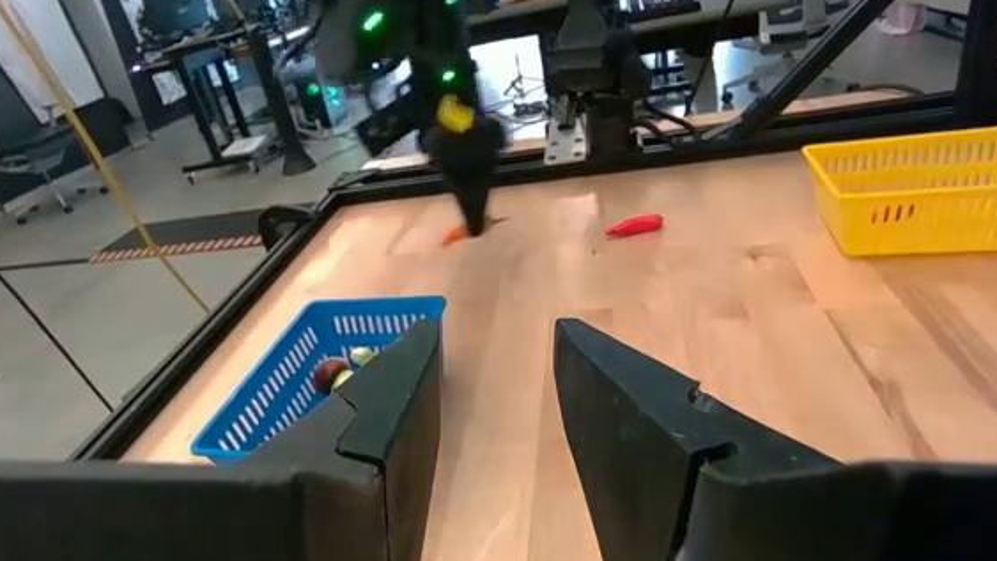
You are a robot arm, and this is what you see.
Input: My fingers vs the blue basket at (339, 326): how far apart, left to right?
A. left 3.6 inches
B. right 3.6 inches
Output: A
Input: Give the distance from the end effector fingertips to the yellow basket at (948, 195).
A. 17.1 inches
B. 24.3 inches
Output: A
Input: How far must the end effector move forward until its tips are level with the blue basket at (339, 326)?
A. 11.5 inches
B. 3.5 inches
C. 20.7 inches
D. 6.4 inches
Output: A
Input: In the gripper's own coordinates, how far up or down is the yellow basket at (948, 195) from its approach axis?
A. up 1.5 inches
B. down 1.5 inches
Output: B
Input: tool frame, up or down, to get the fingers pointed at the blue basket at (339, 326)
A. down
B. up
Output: A
